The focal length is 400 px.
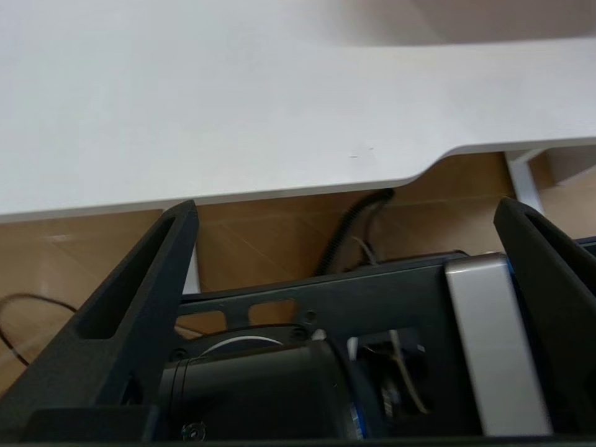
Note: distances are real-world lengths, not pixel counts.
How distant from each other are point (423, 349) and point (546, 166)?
1006 mm

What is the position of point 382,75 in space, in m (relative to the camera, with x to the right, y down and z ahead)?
(0.072, -0.125, 0.336)

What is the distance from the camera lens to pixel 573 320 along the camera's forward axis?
80mm

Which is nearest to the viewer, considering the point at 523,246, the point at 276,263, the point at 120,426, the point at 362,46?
the point at 120,426

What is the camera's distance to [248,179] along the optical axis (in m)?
0.299

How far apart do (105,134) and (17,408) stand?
0.872ft

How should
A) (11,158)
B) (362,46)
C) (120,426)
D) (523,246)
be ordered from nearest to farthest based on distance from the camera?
(120,426) → (523,246) → (11,158) → (362,46)

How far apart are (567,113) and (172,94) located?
344 millimetres

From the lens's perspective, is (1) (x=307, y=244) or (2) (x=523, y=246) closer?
(2) (x=523, y=246)

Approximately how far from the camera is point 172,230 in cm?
10.6

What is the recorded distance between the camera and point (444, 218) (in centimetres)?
98.1

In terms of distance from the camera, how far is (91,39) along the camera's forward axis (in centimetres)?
31.1

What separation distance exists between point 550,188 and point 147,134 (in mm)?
1094

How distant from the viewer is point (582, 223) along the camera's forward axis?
1.036 m

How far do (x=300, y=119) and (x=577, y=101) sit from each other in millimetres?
264

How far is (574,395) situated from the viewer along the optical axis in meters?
0.081

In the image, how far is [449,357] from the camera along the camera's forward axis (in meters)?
0.284

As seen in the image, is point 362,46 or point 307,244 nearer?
point 362,46

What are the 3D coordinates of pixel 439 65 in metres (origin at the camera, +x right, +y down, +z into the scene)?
(0.126, -0.140, 0.347)

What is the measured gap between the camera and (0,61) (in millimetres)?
298

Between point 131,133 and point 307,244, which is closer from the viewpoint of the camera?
point 131,133

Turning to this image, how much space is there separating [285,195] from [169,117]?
0.336ft

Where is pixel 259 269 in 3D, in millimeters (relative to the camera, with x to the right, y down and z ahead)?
(-82, 101, 887)
